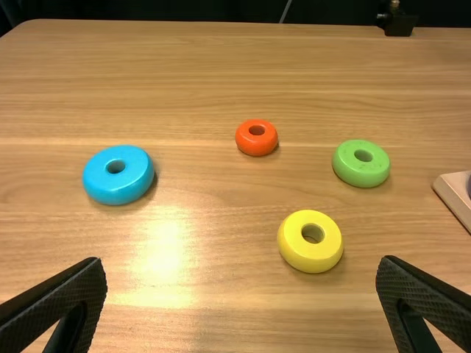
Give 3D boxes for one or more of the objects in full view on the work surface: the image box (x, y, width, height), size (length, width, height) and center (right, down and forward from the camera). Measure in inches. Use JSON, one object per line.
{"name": "yellow ring", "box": [277, 210, 67, 63], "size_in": [1.8, 1.7, 0.8], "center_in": [2.1, 2.0, 8.5]}
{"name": "blue ring", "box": [82, 145, 73, 60], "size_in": [2.2, 2.2, 0.9], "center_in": [-4.0, 0.0, 10.1]}

